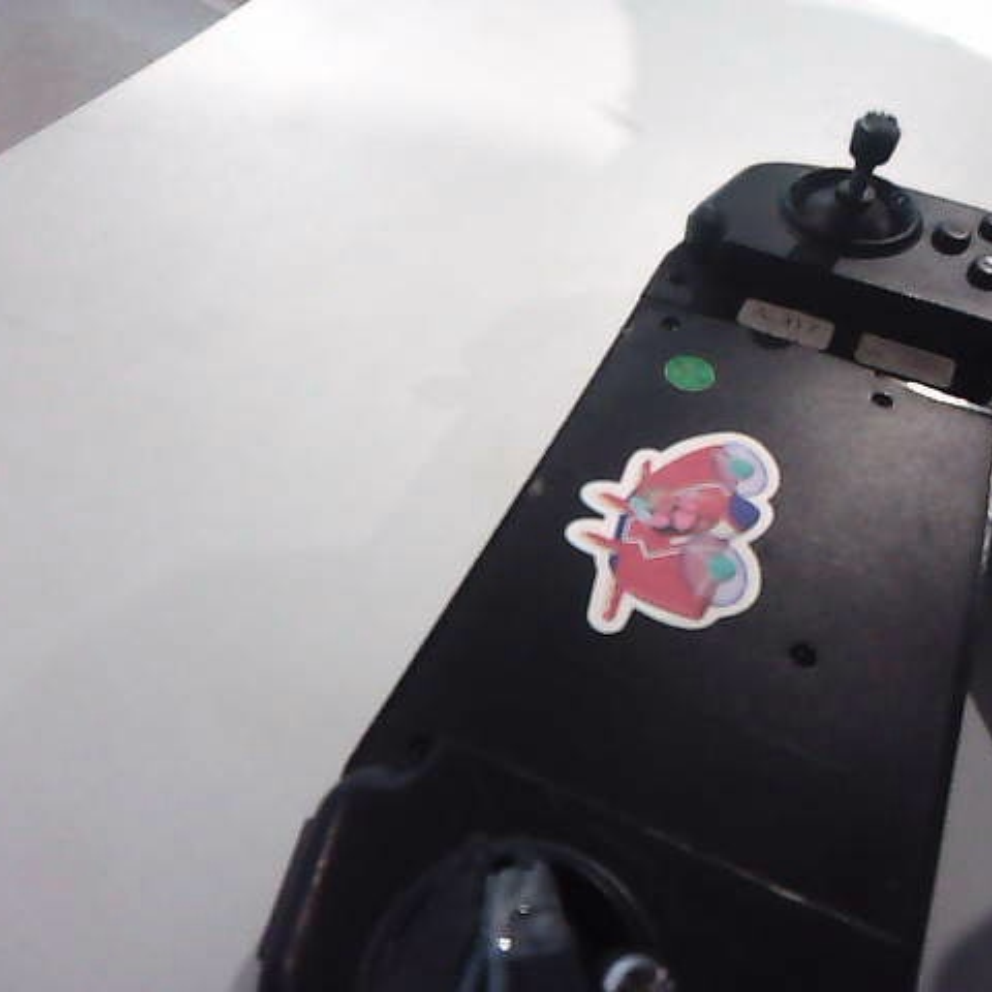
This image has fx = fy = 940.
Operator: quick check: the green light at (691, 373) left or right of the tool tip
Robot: Right.
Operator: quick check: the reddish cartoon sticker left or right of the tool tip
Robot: Right.
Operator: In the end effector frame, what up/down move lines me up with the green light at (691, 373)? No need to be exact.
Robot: 1 cm up.
